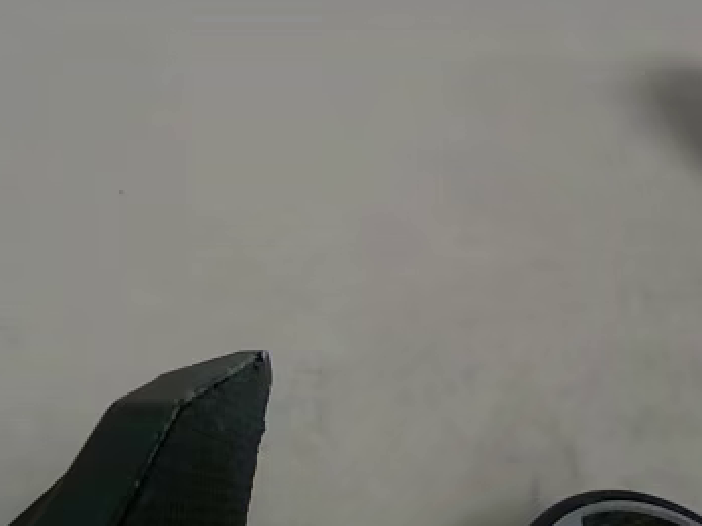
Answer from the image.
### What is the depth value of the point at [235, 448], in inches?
4 in.

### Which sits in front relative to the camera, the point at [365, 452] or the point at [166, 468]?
The point at [166, 468].

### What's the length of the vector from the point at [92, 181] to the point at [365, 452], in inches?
4 in.

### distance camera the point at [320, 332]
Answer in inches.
7 in.

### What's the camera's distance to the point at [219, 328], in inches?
6 in.

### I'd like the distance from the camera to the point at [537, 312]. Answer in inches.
7 in.

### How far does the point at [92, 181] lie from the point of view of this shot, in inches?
7 in.

